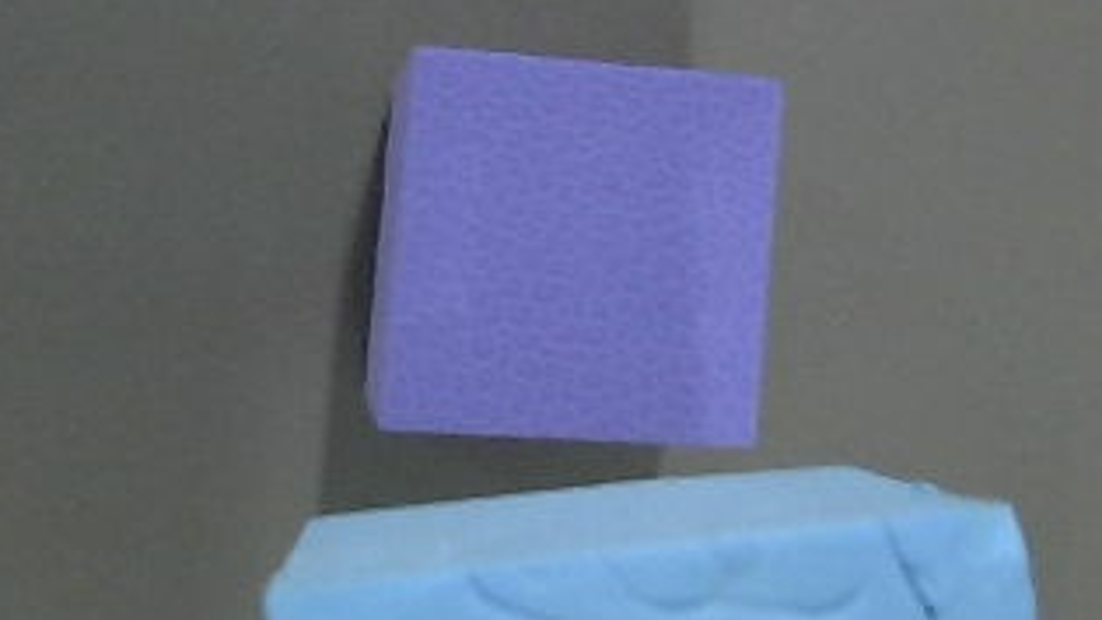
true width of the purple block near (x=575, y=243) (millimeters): 63
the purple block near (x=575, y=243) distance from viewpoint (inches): 10.2
